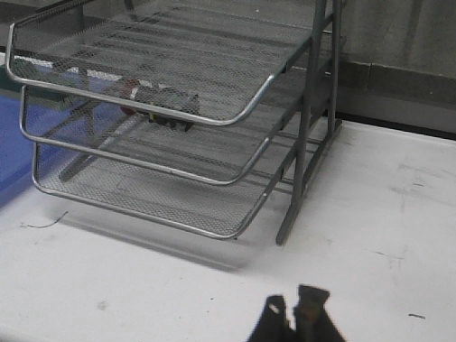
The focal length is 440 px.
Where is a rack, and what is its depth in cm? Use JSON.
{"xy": [195, 99], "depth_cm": 38.8}
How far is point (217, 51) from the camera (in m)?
0.477
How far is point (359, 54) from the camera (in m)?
0.651
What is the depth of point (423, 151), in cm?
64.0
